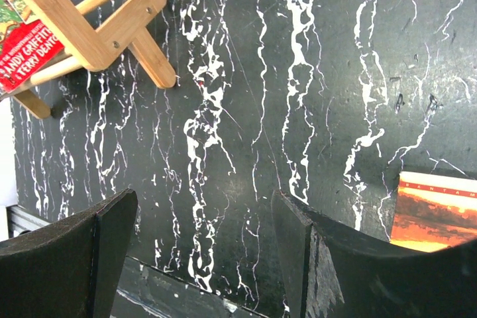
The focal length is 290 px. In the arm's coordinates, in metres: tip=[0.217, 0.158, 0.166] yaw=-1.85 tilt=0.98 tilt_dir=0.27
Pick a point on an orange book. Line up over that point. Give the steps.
Orange book: pixel (445, 214)
Spot straight below the gripper: (307, 169)
Error right in the image ≈ 0.105 m
Error up in the image ≈ -0.024 m
Image right, in the arm's axes = (cos(yaw), sin(yaw)) = (cos(-1.85), sin(-1.85)) = (-0.276, -0.961)
Image up, in the arm's axes = (-sin(yaw), cos(yaw)) = (0.961, -0.276)
Move = error right × image right + error up × image up = 0.105 × (-0.276, -0.961) + (-0.024) × (0.961, -0.276) = (-0.052, -0.094) m
Target = tip + move = (0.217, 0.158) + (-0.052, -0.094) = (0.165, 0.064) m
Length of the move = √((-0.052)² + (-0.094)²) = 0.107 m
Already lined up (within 0.02 m)? 0.107 ≥ 0.02, so no
